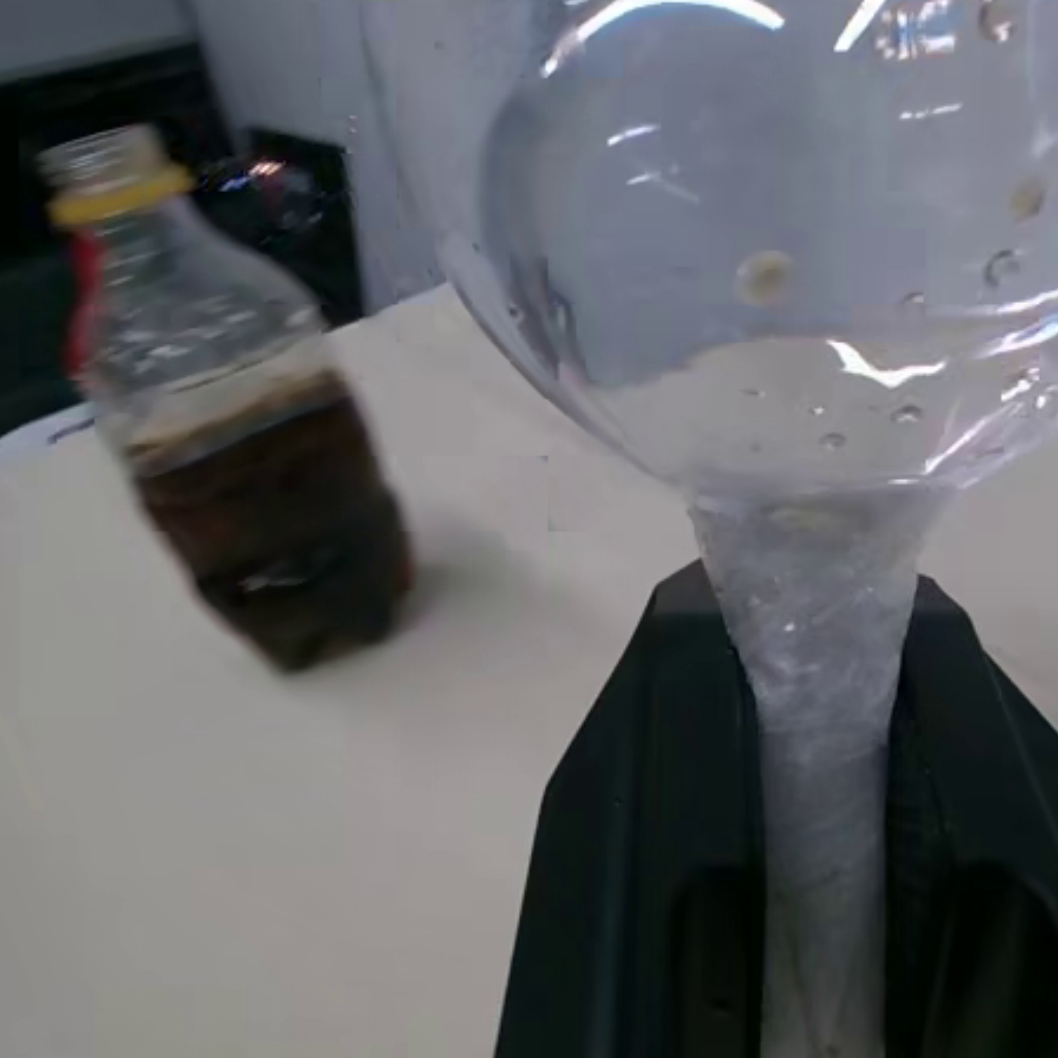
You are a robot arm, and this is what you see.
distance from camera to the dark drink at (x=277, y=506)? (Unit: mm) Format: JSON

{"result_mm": 287}

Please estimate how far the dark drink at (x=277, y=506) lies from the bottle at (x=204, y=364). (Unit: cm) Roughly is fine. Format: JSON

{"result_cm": 5}

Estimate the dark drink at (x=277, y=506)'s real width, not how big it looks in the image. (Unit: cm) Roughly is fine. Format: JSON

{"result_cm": 6}

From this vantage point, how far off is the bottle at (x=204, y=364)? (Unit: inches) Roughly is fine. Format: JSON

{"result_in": 11}

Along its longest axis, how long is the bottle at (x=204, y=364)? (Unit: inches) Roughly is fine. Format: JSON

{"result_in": 7}

